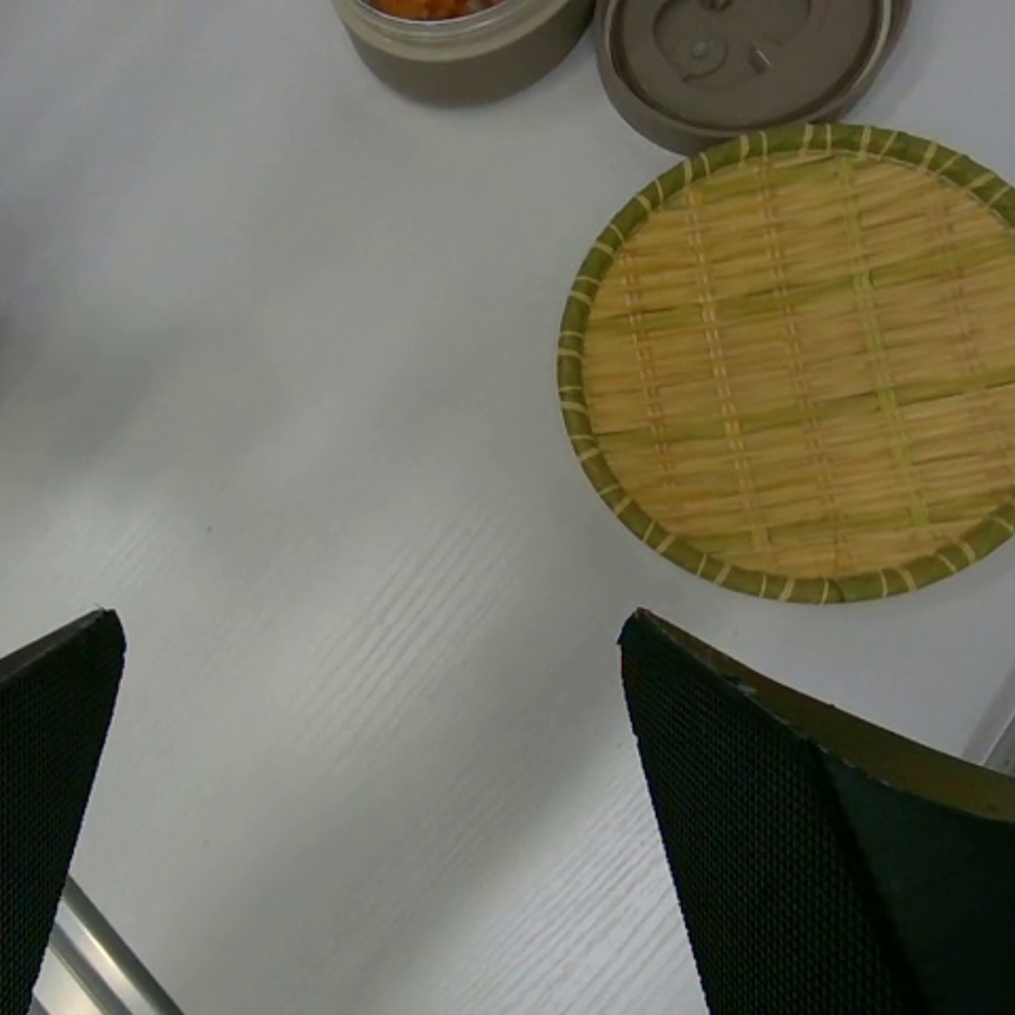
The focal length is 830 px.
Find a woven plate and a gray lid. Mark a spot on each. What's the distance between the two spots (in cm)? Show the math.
Woven plate: pixel (813, 328), depth ≈ 31.0 cm
Gray lid: pixel (698, 72), depth ≈ 33.5 cm
Gap in the image plane ≈ 11.5 cm
Depth gap = 33.5 - 31.0 = 2.5 cm
Total distance = √(gap in the image plane² + depth gap²) = √(11.5² + 2.5²) = 11.8 cm
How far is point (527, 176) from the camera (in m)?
0.353
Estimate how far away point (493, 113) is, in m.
0.360
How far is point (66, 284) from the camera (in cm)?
40.3
